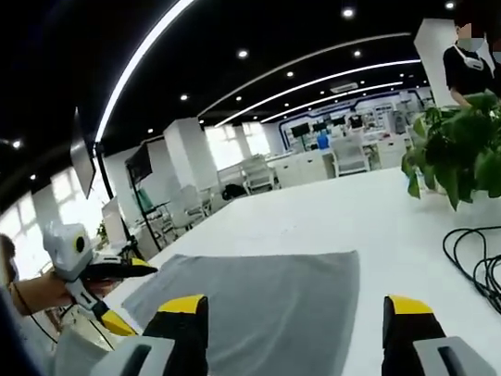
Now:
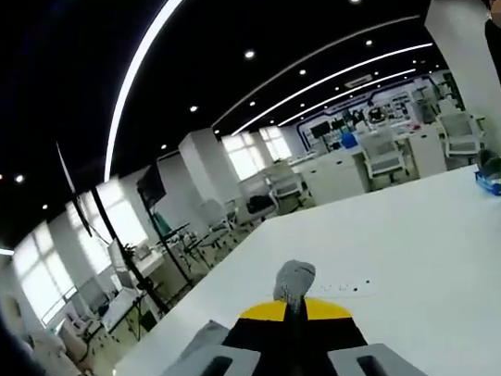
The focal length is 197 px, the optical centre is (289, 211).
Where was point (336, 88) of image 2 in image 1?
[321, 92]
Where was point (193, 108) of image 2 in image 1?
[183, 97]
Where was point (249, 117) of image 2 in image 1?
[234, 111]
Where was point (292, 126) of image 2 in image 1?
[274, 124]
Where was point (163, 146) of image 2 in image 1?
[150, 130]
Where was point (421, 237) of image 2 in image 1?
[341, 205]
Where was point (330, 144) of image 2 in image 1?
[307, 145]
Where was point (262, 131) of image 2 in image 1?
[245, 125]
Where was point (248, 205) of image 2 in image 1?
[223, 192]
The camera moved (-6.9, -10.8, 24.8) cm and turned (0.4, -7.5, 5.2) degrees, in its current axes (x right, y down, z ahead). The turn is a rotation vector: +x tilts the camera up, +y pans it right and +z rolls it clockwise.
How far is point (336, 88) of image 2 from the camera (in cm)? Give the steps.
Match in image 1: (321, 92)
Lens distortion: too large to triangulate
Depth by eye ~ 526.9 cm
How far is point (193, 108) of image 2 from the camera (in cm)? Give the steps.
Match in image 1: (183, 97)
Lens distortion: too large to triangulate
Depth by eye ~ 337.3 cm
